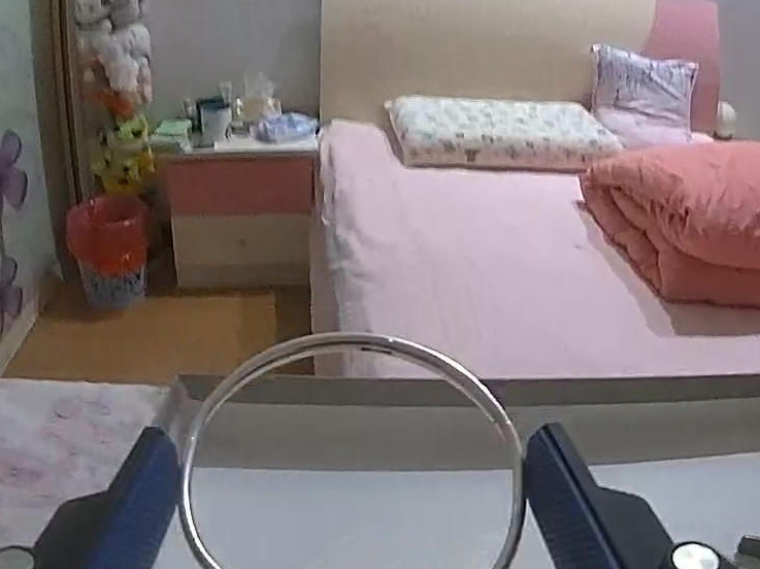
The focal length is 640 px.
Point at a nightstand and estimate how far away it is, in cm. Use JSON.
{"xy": [239, 206], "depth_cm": 186.4}
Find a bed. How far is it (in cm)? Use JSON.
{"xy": [513, 268], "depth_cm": 119.0}
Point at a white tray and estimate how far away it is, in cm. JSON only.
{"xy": [666, 397], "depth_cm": 29.0}
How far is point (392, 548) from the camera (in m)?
0.236
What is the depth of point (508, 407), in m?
0.289
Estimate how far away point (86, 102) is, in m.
1.898
